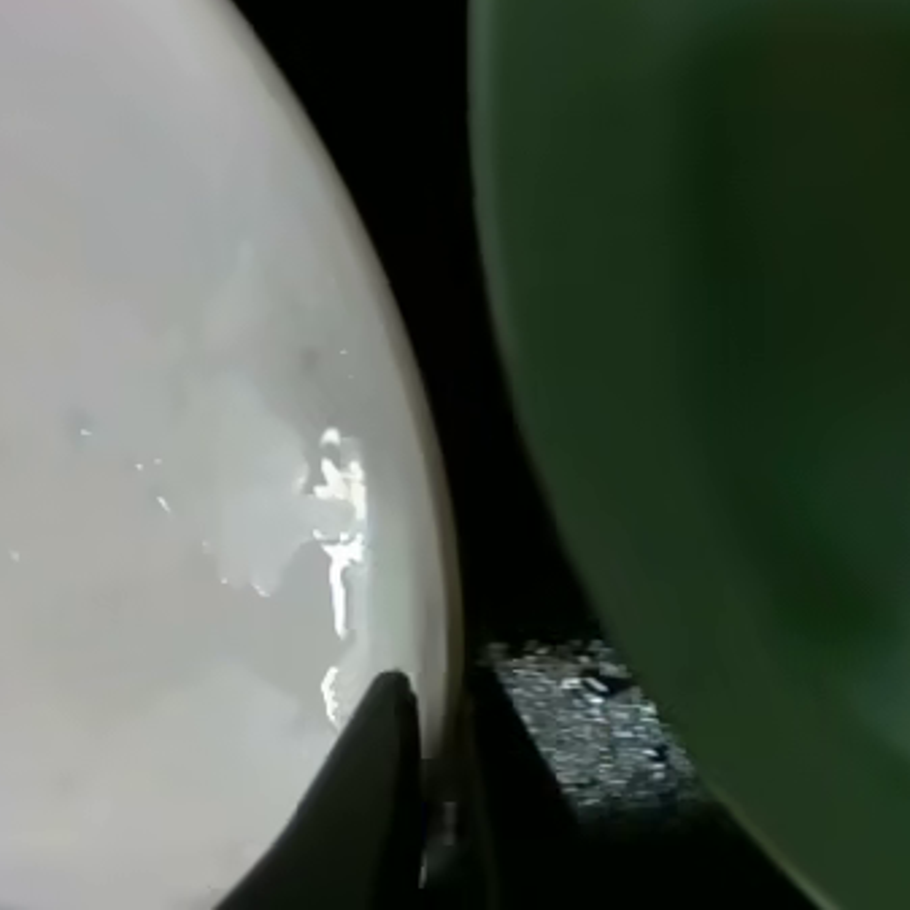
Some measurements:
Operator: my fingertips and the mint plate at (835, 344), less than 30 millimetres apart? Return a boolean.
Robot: False
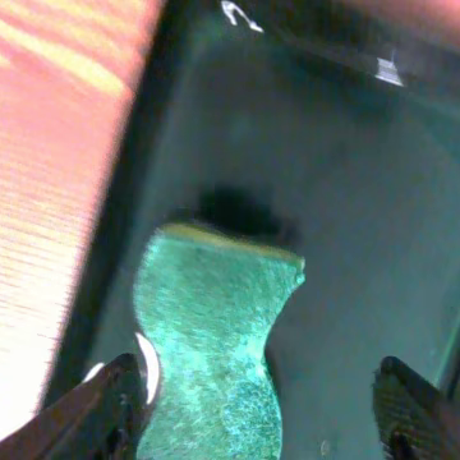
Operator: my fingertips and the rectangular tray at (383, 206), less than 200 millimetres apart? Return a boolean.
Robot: True
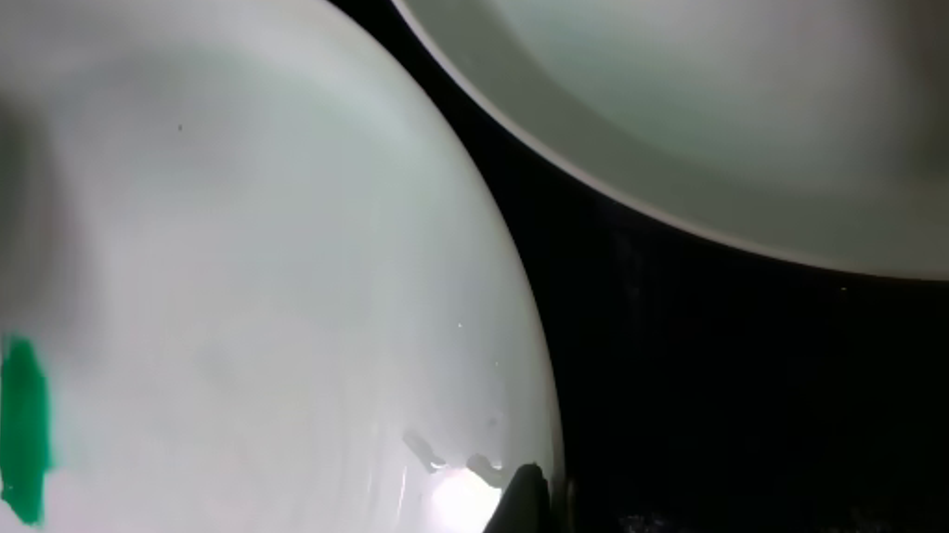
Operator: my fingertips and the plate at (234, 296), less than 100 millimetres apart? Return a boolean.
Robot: True
